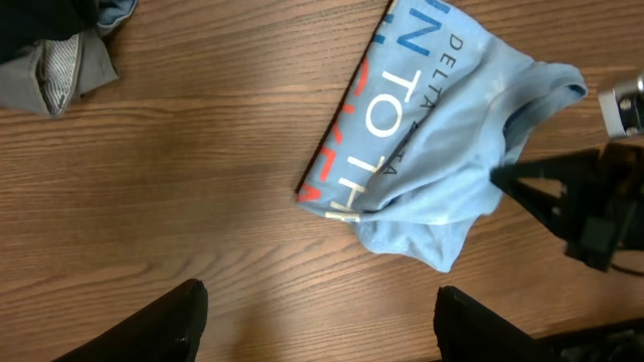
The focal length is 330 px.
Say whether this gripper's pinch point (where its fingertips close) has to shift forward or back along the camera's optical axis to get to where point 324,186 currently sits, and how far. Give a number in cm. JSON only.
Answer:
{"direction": "forward", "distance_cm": 23.1}

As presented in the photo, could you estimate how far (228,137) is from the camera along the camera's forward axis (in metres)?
0.315

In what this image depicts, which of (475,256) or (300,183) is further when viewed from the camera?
(475,256)

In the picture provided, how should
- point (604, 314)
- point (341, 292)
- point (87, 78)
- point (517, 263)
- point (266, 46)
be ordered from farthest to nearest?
point (604, 314)
point (517, 263)
point (341, 292)
point (266, 46)
point (87, 78)

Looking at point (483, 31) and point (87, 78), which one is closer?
point (87, 78)

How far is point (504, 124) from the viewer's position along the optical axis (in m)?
0.309

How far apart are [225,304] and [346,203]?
0.583ft

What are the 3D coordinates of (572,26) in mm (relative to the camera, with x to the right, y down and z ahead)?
(268, -167, 348)

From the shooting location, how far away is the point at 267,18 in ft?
0.962

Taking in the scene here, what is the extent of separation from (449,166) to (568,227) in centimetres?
10.4

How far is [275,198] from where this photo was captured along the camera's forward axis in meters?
0.341

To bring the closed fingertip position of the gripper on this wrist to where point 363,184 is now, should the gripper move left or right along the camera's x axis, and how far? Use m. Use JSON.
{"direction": "right", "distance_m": 0.042}

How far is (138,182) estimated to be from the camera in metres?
0.311

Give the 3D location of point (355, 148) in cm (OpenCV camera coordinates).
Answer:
(3.1, -3.3, 32.0)

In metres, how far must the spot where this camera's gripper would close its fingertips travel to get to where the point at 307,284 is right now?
0.294

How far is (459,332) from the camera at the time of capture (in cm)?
8.1

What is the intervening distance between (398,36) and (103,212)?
328 mm

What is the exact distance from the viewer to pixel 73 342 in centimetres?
34.4

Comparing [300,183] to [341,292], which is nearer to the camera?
[300,183]

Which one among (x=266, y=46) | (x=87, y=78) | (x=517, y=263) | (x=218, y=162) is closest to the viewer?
(x=87, y=78)

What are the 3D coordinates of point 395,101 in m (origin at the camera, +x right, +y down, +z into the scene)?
(0.070, -0.078, 0.314)

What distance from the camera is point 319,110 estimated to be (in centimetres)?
32.4

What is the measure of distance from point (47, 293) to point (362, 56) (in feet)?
1.287

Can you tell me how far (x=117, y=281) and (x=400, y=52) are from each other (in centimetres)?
36.4

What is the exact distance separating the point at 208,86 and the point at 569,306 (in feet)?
1.813

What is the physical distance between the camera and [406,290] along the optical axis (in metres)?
0.403

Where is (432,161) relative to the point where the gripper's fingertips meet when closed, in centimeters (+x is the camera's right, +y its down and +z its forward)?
(10.2, -5.3, 20.9)
